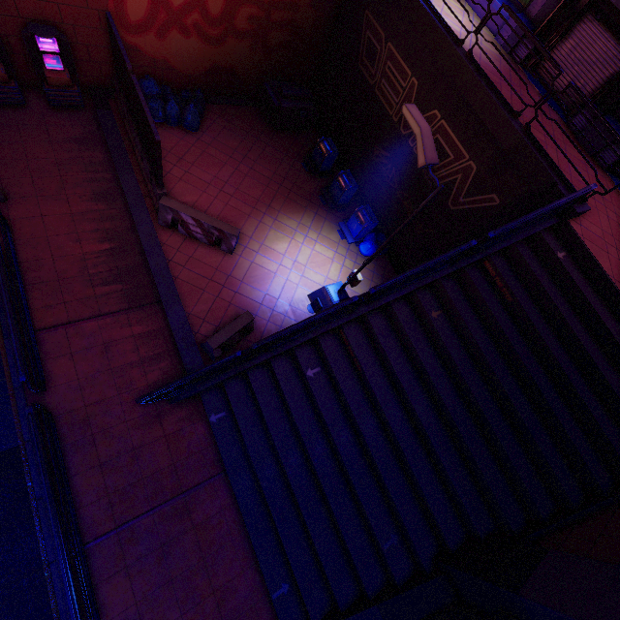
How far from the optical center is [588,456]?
6.99 metres

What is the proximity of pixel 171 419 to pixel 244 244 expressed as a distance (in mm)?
6003

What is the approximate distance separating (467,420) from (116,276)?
10155mm

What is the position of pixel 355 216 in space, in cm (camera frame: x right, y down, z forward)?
(179, -371, 1230)

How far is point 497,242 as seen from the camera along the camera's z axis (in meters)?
7.99

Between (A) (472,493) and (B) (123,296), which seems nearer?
(A) (472,493)

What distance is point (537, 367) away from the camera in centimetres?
755

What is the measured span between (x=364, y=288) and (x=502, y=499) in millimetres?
7529

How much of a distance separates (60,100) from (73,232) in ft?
16.4

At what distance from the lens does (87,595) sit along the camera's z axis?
6.26m

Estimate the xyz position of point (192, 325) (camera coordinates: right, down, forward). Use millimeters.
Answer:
(-3453, 469, 9094)

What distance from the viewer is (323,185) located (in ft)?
44.3

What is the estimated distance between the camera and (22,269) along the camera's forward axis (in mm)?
8109

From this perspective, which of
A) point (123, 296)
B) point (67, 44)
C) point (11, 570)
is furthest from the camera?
point (67, 44)

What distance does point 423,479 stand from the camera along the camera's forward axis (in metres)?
7.33

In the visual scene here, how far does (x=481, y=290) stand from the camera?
7.96m

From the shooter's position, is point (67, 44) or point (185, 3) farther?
point (185, 3)

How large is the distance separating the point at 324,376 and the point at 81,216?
8.53 m

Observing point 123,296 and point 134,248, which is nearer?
point 123,296

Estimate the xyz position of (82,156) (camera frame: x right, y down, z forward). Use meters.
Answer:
(-7.32, -4.95, 9.98)

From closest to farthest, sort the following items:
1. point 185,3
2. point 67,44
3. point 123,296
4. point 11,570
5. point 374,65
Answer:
point 11,570, point 123,296, point 67,44, point 185,3, point 374,65

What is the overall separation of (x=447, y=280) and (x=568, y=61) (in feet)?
32.4

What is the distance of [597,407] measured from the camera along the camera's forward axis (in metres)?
7.20
